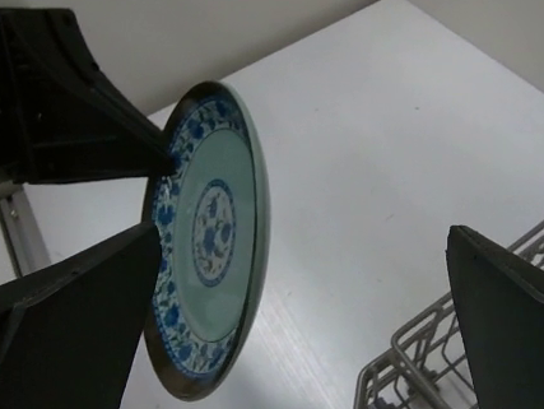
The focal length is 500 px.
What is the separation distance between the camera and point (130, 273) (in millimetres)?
132

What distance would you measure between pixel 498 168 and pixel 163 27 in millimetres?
507

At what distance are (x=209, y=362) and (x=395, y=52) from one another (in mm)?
669

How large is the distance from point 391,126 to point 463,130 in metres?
0.100

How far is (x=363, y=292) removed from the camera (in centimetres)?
57.1

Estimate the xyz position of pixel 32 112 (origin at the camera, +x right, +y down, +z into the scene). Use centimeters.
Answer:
(-13.6, -5.3, 29.5)

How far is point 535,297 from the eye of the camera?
3.37 inches

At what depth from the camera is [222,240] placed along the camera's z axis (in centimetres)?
25.0

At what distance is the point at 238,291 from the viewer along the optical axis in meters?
0.228

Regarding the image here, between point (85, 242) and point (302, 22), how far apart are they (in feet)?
1.622

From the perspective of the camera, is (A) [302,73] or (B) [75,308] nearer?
(B) [75,308]

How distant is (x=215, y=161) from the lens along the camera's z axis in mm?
264

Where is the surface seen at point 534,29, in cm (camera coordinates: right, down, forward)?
(35.8, -23.8, 63.6)

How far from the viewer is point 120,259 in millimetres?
126

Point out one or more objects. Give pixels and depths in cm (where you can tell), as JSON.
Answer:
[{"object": "dish rack", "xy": [424, 380]}, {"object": "teal plate", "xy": [208, 237], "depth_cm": 26.5}]

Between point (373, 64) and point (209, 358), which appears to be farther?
point (373, 64)

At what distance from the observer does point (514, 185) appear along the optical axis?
612 mm

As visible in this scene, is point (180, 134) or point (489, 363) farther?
point (180, 134)
